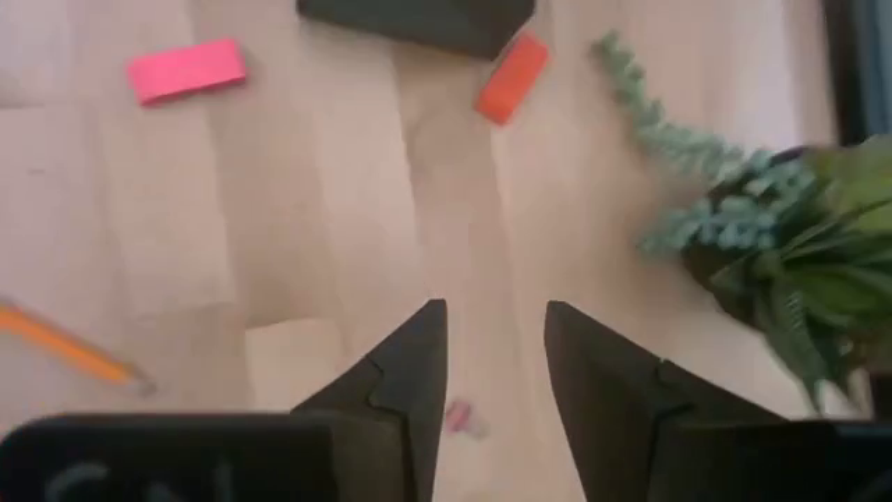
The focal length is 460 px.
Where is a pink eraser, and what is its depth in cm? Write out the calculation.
Location: (174, 71)
Edges: (131, 83), (240, 57)
Span in the image = sqrt((240 - 131)**2 + (83 - 57)**2) = 112 px
Real span ~ 4.8 cm
Distance from the camera = focal length * real span / span in the image = 460 * 4.8 / 112 = 19.7 cm
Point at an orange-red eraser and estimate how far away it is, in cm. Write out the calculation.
Location: (512, 81)
Edges: (488, 116), (538, 41)
Span in the image = sqrt((538 - 488)**2 + (116 - 41)**2) = 90 px
Real span ~ 4.9 cm
Distance from the camera = focal length * real span / span in the image = 460 * 4.9 / 90 = 25.0 cm
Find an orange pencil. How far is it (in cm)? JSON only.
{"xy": [73, 349], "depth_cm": 18.8}
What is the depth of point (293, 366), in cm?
21.1
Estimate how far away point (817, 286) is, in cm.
18.3
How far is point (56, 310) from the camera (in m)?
0.189
